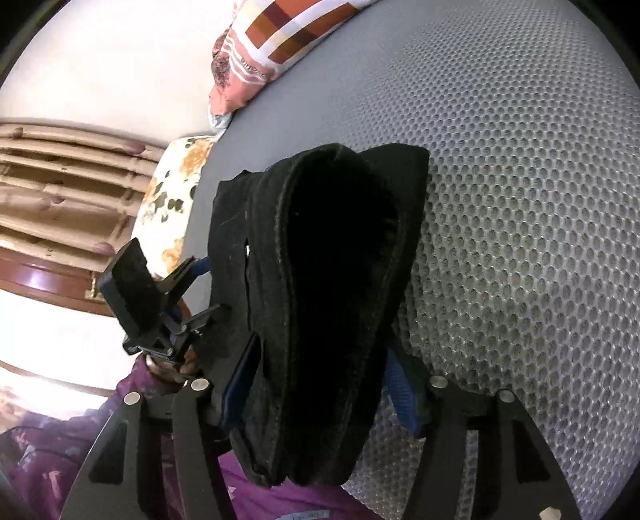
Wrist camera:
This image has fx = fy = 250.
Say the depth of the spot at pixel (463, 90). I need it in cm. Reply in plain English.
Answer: Estimated at 9.7 centimeters.
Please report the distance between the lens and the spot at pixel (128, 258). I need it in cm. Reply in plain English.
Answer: About 21.1 centimeters from the camera.
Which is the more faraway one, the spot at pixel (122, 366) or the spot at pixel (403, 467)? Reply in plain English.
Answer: The spot at pixel (122, 366) lies farther out.
